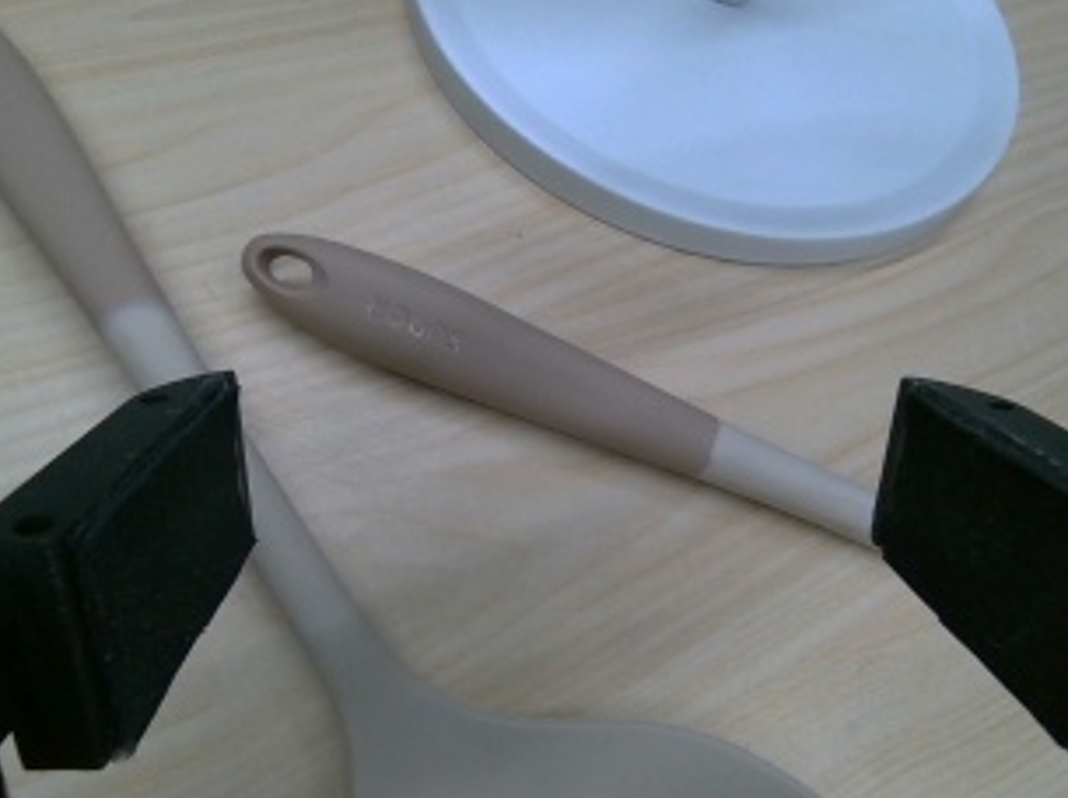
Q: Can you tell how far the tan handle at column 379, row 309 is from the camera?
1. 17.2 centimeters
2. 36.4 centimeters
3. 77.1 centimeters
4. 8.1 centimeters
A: 1.
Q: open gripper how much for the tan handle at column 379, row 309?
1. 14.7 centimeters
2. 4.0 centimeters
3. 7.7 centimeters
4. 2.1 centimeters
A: 4.
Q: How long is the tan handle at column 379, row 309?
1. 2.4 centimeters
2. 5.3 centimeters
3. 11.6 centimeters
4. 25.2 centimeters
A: 3.
